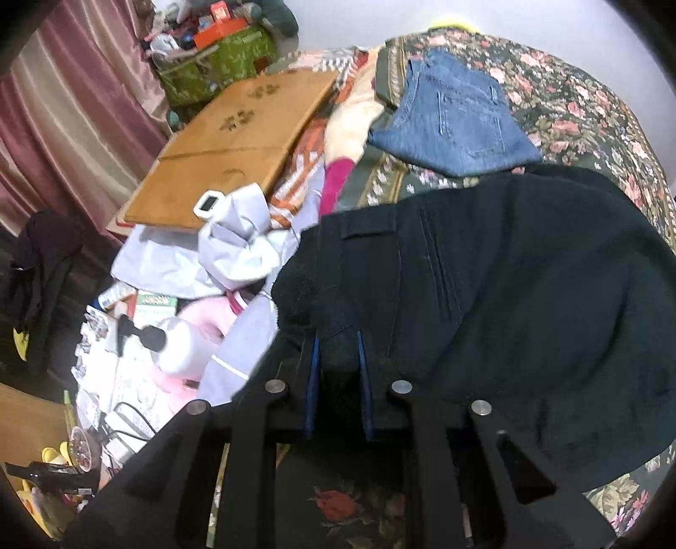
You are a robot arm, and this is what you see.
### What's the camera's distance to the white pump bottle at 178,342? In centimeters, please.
23.4 cm.

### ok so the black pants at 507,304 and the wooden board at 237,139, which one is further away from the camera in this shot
The wooden board is more distant.

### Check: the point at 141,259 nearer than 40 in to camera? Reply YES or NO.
YES

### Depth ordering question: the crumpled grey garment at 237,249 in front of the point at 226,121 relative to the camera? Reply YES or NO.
YES

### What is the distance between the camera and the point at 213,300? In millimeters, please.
The point at 213,300 sits about 341 mm away.

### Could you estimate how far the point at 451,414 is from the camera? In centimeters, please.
It's about 6.3 cm away.

